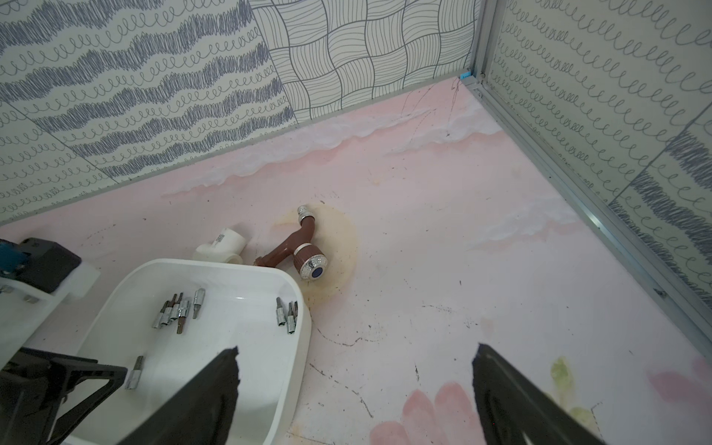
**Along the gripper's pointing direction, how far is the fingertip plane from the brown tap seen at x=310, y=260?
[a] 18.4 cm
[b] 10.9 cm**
a

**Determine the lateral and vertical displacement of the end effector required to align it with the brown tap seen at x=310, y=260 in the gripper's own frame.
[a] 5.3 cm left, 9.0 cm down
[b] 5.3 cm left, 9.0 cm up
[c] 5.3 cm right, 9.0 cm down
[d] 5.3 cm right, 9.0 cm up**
a

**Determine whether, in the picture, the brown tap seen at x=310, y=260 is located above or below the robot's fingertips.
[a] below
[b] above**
b

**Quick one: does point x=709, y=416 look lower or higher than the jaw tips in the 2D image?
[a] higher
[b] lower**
b

